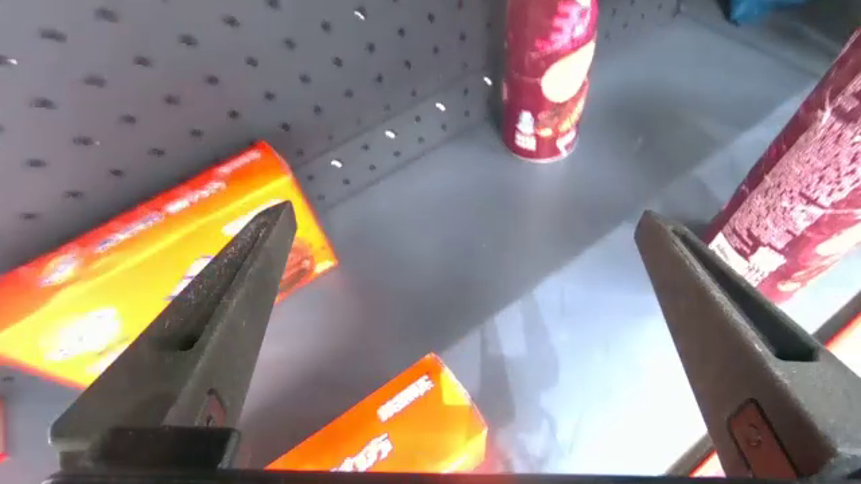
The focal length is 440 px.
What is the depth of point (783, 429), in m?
0.072
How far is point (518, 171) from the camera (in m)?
0.365
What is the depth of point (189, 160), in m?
0.251
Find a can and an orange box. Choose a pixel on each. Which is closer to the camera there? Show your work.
Can: pixel (552, 35), depth: about 28.1 cm
Orange box: pixel (85, 296), depth: about 22.1 cm
Compare the depths: 22.1 < 28.1
Answer: orange box
